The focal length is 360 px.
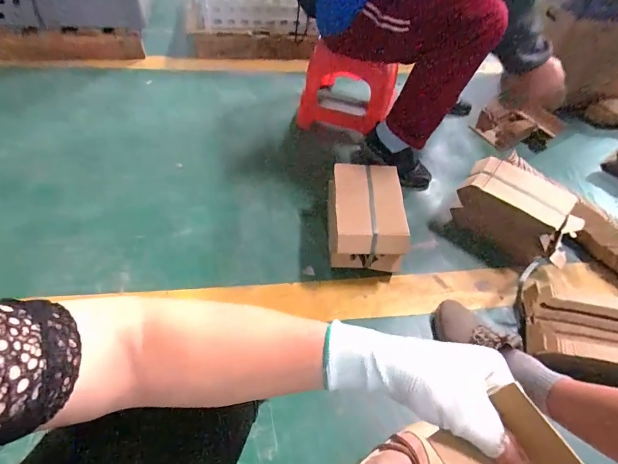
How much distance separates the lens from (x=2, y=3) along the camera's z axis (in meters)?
1.265

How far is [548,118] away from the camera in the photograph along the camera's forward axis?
4.285 ft

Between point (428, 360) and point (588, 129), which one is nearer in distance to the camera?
point (428, 360)

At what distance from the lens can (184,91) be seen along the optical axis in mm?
1452

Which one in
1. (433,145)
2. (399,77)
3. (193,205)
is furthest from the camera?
(399,77)

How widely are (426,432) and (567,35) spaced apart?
4.468ft

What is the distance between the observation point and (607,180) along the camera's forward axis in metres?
1.208

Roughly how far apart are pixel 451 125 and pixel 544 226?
1.923 ft

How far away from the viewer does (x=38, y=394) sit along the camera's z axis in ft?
0.660

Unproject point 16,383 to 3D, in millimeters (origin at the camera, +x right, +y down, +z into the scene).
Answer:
(-153, 79, 191)

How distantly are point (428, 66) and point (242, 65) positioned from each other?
34.20 inches

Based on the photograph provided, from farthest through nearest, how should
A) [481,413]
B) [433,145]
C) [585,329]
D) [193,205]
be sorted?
[433,145]
[193,205]
[585,329]
[481,413]

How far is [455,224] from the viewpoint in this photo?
99.1 cm

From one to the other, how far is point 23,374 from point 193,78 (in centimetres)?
144.1

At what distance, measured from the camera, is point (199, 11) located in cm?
144.5

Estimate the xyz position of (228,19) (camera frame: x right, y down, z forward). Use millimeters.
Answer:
(-304, -801, 1372)

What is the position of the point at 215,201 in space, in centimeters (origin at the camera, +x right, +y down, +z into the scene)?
(-27.0, -8.8, 104.7)

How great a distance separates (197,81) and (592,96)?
1507 mm

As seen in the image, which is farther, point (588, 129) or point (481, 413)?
point (588, 129)

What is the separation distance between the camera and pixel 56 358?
21.2cm

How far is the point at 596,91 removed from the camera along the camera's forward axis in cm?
135.1

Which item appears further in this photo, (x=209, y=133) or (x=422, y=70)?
(x=209, y=133)

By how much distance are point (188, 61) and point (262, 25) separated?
338 millimetres
